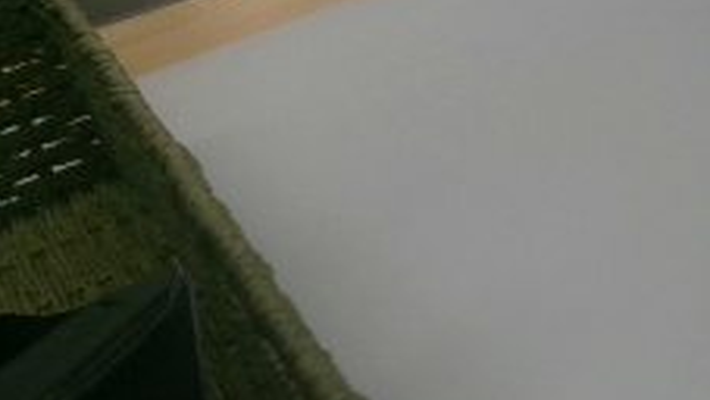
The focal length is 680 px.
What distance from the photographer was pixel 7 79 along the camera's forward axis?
0.972 ft

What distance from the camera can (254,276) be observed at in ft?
0.489

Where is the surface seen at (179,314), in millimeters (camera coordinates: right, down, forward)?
(-21, 14, 87)

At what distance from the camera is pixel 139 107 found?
19.2cm

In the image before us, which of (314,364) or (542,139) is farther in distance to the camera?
(542,139)

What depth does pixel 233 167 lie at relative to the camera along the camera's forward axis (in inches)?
13.93

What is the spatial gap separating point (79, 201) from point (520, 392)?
215mm

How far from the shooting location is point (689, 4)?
0.439 meters

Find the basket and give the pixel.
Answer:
(261, 339)

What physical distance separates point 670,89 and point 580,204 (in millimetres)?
116

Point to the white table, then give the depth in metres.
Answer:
(602, 198), 0.320 metres

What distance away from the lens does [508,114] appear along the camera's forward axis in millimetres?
370

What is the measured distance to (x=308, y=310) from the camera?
287mm

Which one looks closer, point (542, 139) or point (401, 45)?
point (542, 139)

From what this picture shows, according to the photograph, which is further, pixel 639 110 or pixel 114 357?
pixel 639 110

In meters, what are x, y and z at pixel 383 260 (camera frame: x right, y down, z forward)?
(0.013, 0.027, 0.303)

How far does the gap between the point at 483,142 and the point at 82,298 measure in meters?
0.201

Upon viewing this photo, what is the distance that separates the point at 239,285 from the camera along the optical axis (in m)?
0.152
